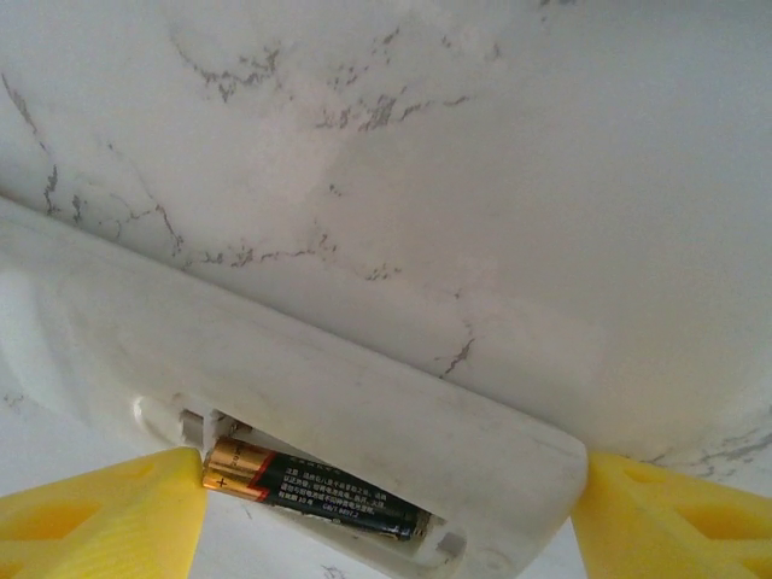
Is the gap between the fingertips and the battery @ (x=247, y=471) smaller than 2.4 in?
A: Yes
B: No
A
